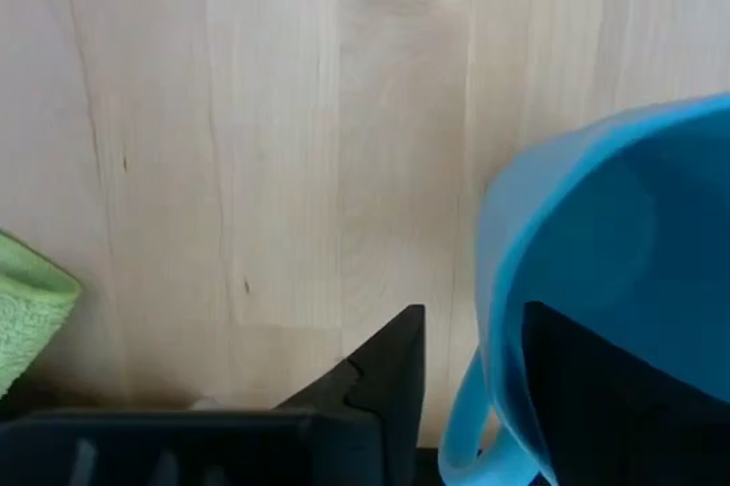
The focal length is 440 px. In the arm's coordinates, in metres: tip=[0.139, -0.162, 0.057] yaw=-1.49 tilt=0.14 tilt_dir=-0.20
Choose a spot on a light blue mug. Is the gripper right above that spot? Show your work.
Light blue mug: at (668, 218)
Going straight down, the gripper lands at: (443, 259)
Error right in the image ≈ 0.077 m
Error up in the image ≈ 0.019 m
Image right, in the arm's axes = (cos(yaw), sin(yaw)) = (cos(-1.49), sin(-1.49)) = (0.081, -0.997)
Image up, in the arm's axes = (-sin(yaw), cos(yaw)) = (0.997, 0.081)
Move = error right × image right + error up × image up = 0.077 × (0.081, -0.997) + 0.019 × (0.997, 0.081) = (0.025, -0.075) m
Goal = tip + move = (0.139, -0.162) + (0.025, -0.075) = (0.164, -0.237) m
Length of the move = √(0.025² + (-0.075)²) = 0.079 m
Lined up (within 0.02 m)? 0.079 ≥ 0.02, so no
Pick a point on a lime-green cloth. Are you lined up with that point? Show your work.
Lime-green cloth: at (34, 292)
Going straight down, the gripper lands at: (443, 259)
Error right in the image ≈ -0.151 m
Error up in the image ≈ -0.008 m
Image right, in the arm's axes = (cos(yaw), sin(yaw)) = (cos(-1.49), sin(-1.49)) = (0.081, -0.997)
Image up, in the arm's axes = (-sin(yaw), cos(yaw)) = (0.997, 0.081)
Move = error right × image right + error up × image up = -0.151 × (0.081, -0.997) + (-0.008) × (0.997, 0.081) = (-0.020, 0.150) m
Goal = tip + move = (0.139, -0.162) + (-0.020, 0.150) = (0.119, -0.012) m
Length of the move = √((-0.020)² + 0.150²) = 0.151 m
Lined up (within 0.02 m)? 0.151 ≥ 0.02, so no
